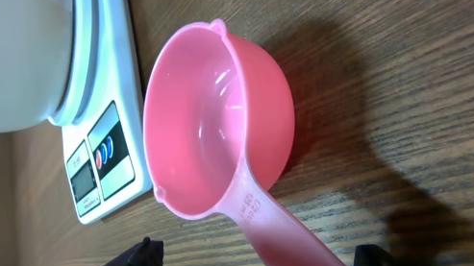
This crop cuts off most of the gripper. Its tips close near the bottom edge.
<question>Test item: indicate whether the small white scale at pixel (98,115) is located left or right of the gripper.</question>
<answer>left</answer>
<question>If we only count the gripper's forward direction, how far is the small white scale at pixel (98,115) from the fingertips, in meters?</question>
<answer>approx. 0.140 m</answer>
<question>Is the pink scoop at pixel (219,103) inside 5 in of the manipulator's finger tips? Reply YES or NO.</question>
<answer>YES</answer>
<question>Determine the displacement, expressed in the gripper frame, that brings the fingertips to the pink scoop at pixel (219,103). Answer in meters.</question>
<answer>left 0.017 m, up 0.032 m and forward 0.056 m</answer>
